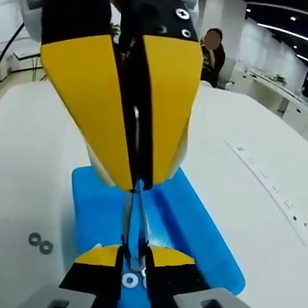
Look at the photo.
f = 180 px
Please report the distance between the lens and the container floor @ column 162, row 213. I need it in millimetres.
~216 mm
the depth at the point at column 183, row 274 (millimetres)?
~69 mm
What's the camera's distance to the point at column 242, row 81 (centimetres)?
~263.1 cm
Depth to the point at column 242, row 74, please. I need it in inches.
~103.5 in
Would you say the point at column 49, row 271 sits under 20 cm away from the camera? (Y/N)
Y
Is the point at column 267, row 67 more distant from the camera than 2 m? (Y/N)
Y
